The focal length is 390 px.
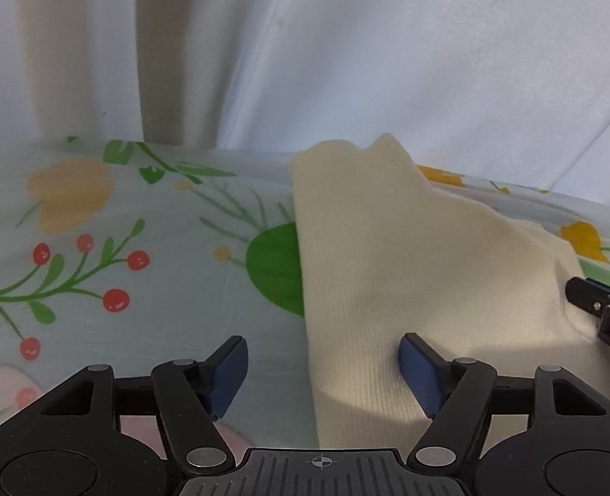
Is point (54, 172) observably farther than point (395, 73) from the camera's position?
No

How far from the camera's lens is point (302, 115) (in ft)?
0.891

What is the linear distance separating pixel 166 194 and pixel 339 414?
0.149 m

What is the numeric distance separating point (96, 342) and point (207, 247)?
7.5cm

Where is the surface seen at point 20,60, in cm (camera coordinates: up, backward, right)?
(11.9, -17.7, -18.3)

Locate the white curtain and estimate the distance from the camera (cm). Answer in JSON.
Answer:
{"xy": [371, 37], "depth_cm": 22.1}

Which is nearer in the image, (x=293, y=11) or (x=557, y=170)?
(x=293, y=11)

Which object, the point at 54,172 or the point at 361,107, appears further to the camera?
the point at 361,107

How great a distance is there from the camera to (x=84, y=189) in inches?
7.90

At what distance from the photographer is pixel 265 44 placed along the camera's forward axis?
8.62 inches

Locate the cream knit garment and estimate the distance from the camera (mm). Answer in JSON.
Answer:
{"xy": [423, 282], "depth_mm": 171}

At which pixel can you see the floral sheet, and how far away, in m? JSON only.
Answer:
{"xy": [122, 240], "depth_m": 0.190}

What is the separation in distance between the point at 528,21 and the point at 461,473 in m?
0.275

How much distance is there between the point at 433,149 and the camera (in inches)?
12.35

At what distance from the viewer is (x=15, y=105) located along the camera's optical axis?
8.01 inches

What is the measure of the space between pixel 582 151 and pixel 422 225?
25.3cm

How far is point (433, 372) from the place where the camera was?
10.7 cm

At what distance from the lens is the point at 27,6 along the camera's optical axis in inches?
5.79

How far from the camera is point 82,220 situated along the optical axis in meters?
0.189

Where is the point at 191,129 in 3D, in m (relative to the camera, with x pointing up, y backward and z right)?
(0.086, -0.266, -0.083)
